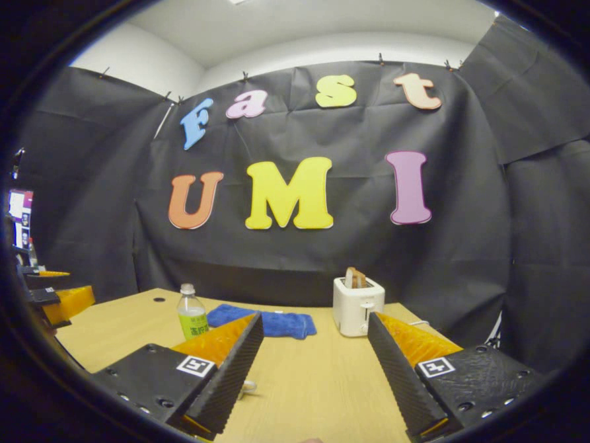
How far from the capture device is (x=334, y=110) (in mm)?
812

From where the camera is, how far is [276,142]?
0.868 m

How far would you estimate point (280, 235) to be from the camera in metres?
0.821

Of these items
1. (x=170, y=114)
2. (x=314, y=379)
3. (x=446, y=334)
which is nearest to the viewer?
(x=314, y=379)

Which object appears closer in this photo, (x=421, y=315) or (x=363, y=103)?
(x=421, y=315)

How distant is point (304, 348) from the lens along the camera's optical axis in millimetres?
482

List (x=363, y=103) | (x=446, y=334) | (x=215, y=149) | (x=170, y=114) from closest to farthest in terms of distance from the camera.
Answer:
(x=446, y=334) → (x=363, y=103) → (x=215, y=149) → (x=170, y=114)

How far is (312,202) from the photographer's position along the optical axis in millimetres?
793

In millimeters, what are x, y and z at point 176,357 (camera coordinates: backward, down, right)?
(-64, 63, -53)

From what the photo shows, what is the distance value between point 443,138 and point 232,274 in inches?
41.65

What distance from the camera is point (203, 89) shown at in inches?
46.26

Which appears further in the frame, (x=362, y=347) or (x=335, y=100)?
(x=335, y=100)

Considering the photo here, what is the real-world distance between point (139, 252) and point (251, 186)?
2.656ft

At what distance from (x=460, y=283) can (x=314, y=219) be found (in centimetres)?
62.5

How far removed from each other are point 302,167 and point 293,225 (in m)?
0.257

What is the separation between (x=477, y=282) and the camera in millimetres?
566

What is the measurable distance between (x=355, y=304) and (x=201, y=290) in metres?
0.736

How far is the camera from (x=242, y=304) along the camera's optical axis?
869 millimetres

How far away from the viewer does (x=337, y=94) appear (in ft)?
2.717

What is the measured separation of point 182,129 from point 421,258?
56.19 inches

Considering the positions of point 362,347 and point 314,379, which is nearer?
point 314,379

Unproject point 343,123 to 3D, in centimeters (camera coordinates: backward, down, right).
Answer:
(-79.9, -46.0, 18.8)

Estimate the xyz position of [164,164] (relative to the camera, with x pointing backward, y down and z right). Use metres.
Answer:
(-1.047, -0.384, -0.756)
